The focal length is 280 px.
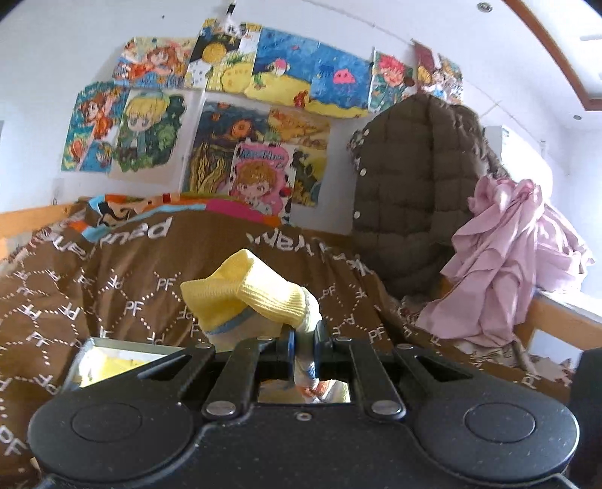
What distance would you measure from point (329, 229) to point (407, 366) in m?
1.087

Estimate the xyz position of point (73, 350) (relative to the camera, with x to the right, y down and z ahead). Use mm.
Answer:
(-323, 127, 277)

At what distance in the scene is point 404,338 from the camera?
0.523 metres

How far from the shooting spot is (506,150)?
1213 mm

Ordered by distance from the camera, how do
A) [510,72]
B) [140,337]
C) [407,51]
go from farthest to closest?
[510,72]
[407,51]
[140,337]

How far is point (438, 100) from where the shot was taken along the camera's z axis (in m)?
0.729

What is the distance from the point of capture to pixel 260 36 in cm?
88.9

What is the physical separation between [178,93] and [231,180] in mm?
422

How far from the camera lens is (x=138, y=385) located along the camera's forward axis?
6.3cm

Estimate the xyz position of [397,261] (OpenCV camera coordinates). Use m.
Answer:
(0.256, 0.006, 0.752)

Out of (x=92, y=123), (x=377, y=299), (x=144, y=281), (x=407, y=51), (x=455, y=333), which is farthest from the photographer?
(x=407, y=51)

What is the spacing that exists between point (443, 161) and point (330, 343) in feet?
2.477

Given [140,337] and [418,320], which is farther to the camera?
[418,320]

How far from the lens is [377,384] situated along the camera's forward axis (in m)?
0.071

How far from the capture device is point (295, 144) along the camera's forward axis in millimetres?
1041

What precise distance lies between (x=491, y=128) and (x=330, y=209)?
3.796 ft

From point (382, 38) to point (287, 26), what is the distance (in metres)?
0.483

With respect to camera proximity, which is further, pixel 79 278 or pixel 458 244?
pixel 458 244

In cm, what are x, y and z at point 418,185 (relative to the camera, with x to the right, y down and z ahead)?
(32.6, -21.4, 74.4)

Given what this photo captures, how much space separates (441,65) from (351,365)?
169.6 cm

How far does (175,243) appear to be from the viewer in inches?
21.36

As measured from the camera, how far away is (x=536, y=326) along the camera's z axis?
42.5 centimetres

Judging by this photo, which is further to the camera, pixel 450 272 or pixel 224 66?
pixel 224 66
